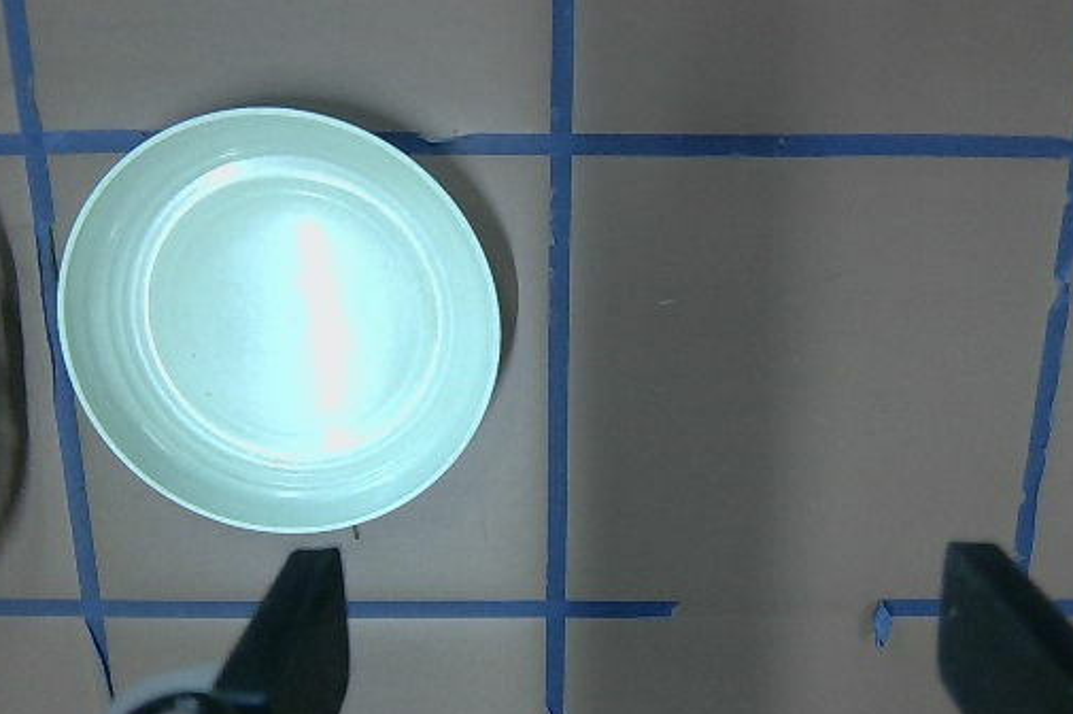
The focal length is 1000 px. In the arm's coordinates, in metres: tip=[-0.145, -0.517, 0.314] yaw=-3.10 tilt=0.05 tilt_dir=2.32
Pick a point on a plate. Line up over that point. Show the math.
Plate: at (281, 317)
Where the gripper would land: (588, 251)
Error right in the image ~ -0.144 m
Error up in the image ~ -0.027 m
Image right, in the arm's axes = (cos(yaw), sin(yaw)) = (cos(-3.10), sin(-3.10)) = (-0.999, -0.042)
Image up, in the arm's axes = (-sin(yaw), cos(yaw)) = (0.042, -0.999)
Move = error right * image right + error up * image up = -0.144 * (-0.999, -0.042) + (-0.027) * (0.042, -0.999) = (0.143, 0.033) m
Goal = tip + move = (-0.145, -0.517) + (0.143, 0.033) = (-0.002, -0.484) m
Distance to move = sqrt(0.143**2 + 0.033**2) = 0.147 m
Lined up already (within 0.02 m)? 0.147 >= 0.02, so no
